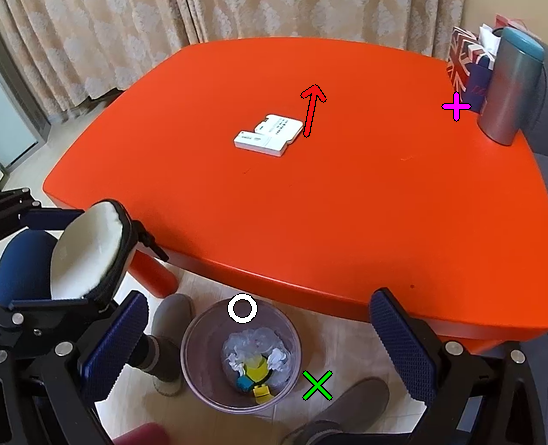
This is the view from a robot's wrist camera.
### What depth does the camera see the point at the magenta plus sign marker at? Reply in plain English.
Estimated at 12.0 in.

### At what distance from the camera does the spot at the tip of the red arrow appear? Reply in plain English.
Roughly 13.7 in from the viewpoint.

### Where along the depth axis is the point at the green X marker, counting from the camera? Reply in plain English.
Looks like 20.9 in.

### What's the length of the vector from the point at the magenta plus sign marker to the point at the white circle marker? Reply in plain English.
My estimate is 20.9 in.

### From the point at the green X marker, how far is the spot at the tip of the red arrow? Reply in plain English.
That's roughly 23.7 in.

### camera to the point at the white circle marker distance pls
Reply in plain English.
Roughly 20.3 in from the viewpoint.

